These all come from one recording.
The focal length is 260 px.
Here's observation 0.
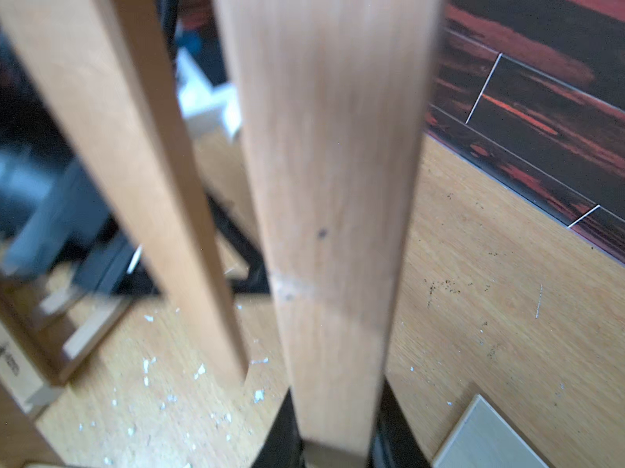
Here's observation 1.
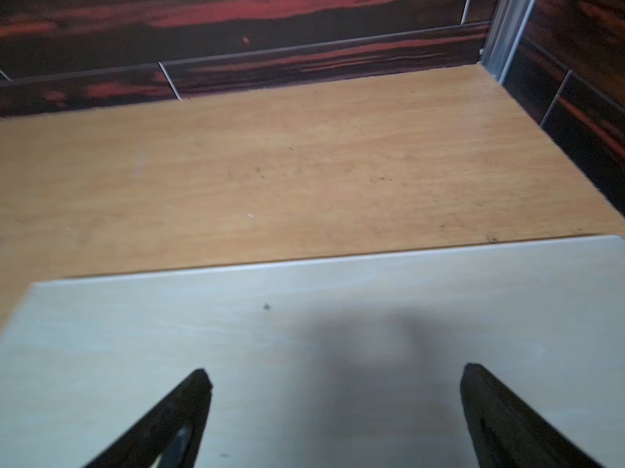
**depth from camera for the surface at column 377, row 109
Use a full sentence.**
From the viewpoint of this photo, the surface at column 377, row 109 is 35.1 cm away.

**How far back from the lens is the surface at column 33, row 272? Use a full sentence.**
The depth at the surface at column 33, row 272 is 25.4 cm.

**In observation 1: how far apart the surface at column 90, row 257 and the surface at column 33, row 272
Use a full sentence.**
A string stretched from the surface at column 90, row 257 to the surface at column 33, row 272 would measure 5.0 cm.

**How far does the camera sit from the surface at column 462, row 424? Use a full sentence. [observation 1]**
The distance from the camera to the surface at column 462, row 424 is 14.0 cm.

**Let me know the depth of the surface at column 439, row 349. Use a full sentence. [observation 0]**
Relative to the camera, the surface at column 439, row 349 sits at a depth of 30.0 cm.

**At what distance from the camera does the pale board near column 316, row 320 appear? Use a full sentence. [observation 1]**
The depth at the pale board near column 316, row 320 is 18.6 cm.

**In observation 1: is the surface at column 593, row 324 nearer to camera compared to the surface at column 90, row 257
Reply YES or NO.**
YES

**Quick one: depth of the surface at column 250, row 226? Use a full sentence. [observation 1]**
The distance between the lens and the surface at column 250, row 226 is 25.3 cm.

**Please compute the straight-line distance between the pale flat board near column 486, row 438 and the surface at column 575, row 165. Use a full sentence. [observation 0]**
Measured point to point, the pale flat board near column 486, row 438 and the surface at column 575, row 165 are 36.8 cm apart.

